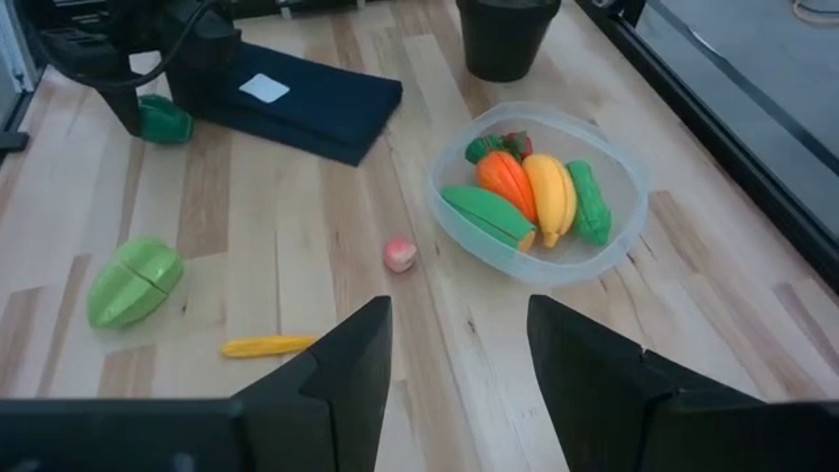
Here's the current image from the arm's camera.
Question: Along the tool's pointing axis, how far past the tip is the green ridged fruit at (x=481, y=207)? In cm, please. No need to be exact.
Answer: 23 cm

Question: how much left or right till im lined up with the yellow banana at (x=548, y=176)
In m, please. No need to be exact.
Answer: right by 0.10 m

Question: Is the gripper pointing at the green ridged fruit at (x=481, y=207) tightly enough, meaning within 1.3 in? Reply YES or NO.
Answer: NO

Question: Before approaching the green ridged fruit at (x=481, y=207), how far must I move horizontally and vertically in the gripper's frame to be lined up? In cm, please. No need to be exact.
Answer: right by 4 cm / down by 4 cm

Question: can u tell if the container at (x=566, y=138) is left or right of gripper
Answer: right

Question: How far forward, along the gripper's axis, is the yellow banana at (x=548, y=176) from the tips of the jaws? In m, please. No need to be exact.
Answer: 0.27 m

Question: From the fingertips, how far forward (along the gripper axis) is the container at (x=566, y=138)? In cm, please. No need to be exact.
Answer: 32 cm

